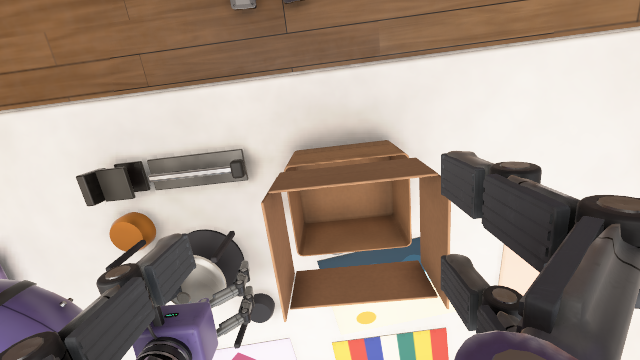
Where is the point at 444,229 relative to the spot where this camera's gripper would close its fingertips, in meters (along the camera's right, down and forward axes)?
(0.130, 0.021, 0.140)

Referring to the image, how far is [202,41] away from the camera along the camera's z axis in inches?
45.33

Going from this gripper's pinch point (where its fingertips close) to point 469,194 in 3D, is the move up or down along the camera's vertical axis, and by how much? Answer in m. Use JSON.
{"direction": "up", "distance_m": 0.024}

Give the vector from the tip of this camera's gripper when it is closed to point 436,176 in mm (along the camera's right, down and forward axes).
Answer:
(125, -33, 147)

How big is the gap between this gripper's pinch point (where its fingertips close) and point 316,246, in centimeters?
32.9

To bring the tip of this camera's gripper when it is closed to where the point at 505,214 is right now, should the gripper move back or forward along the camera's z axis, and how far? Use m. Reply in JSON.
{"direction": "back", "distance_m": 0.058}

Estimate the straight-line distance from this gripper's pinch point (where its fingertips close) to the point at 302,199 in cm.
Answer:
39.6

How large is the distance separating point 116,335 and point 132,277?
21 millimetres

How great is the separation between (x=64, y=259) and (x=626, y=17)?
1983mm

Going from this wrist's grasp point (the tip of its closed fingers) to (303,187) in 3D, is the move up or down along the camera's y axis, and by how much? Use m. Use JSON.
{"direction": "up", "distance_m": 0.022}

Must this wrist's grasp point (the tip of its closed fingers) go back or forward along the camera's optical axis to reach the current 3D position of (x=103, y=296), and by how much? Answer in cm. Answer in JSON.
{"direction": "back", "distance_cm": 4.5}

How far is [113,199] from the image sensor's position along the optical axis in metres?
0.492

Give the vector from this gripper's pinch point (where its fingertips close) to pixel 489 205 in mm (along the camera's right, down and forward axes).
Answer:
(61, -21, -50)

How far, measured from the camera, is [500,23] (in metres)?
1.106

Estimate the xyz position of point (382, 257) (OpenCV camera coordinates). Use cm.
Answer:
(12.8, 15.9, 57.3)

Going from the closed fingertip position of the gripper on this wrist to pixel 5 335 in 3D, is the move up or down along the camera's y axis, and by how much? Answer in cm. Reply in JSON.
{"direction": "down", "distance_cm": 9.4}

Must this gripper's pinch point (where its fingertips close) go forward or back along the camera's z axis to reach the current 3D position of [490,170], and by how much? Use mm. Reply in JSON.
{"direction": "back", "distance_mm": 45}

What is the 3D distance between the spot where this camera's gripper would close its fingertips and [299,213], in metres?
0.358

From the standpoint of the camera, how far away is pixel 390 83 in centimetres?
47.6

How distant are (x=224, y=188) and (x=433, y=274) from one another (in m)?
0.393
